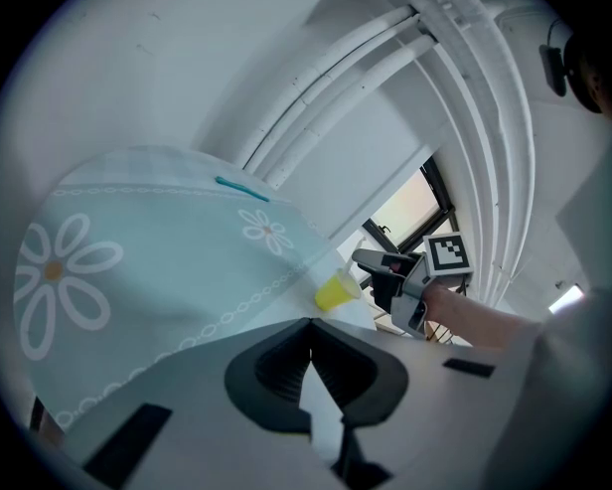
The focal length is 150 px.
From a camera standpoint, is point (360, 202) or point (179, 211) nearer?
point (179, 211)

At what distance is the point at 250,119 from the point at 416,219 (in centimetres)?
176.2

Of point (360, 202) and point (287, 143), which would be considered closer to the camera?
point (287, 143)

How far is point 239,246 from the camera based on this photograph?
0.838ft

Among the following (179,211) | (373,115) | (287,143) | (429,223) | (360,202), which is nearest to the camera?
(179,211)

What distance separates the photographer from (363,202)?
979mm

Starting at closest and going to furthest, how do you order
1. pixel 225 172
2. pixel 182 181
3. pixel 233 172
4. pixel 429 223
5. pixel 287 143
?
pixel 182 181, pixel 225 172, pixel 233 172, pixel 287 143, pixel 429 223

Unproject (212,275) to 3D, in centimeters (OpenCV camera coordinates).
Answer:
(-12.5, 4.1, 17.9)

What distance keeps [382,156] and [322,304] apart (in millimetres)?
956

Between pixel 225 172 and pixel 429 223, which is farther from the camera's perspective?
pixel 429 223

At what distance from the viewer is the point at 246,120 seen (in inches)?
21.00

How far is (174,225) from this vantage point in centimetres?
18.0

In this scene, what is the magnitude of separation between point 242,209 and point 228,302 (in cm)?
24.7

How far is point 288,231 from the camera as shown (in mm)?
450

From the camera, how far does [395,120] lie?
678 mm

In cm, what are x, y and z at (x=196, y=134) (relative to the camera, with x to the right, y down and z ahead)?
(-55.5, -56.5, 56.2)

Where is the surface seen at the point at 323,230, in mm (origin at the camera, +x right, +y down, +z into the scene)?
(125, -107, 1071)

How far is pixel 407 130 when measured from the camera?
2.333 feet

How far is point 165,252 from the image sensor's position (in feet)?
0.480

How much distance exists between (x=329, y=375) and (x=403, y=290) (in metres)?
0.171

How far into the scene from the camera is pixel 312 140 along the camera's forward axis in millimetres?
567

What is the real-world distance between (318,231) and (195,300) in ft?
1.910

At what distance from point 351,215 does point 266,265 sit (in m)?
0.887
